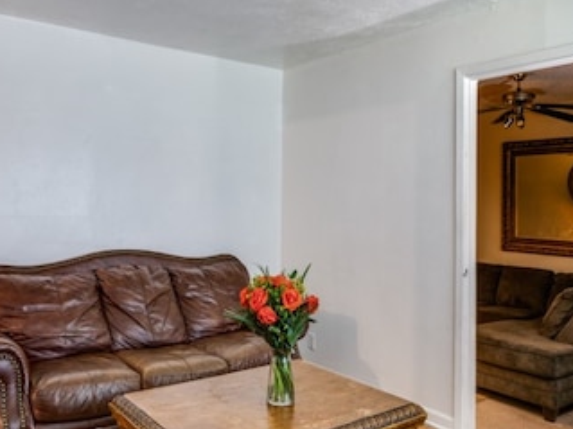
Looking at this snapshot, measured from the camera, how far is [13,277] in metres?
3.01

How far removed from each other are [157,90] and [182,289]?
4.67 ft

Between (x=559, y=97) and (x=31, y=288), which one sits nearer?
(x=31, y=288)

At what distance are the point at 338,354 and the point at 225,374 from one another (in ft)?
4.48

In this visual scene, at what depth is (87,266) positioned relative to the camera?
3372 mm

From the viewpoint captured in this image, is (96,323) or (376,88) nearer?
(96,323)

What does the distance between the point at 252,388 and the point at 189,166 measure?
2040mm

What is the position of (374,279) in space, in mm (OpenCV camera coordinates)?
(575, 429, 3726)

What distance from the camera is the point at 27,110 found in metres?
3.23

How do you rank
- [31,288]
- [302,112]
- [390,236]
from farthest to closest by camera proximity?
1. [302,112]
2. [390,236]
3. [31,288]

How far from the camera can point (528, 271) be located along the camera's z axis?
4718 millimetres

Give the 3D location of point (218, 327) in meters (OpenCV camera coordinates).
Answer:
(-0.46, 0.74, 3.57)

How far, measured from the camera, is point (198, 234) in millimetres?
4071

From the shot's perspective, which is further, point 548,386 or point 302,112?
point 302,112

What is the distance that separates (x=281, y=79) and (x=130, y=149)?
148 centimetres

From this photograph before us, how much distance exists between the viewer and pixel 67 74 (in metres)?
3.38

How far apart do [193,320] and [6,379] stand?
1308mm

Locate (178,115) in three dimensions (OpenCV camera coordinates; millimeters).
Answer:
(-804, -731, 3927)

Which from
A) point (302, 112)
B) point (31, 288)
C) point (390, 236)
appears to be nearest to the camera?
point (31, 288)

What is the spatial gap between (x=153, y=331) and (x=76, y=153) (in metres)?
1.25

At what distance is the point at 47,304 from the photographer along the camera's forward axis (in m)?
3.02

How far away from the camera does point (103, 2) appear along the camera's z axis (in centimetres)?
289

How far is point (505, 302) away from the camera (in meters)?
4.79
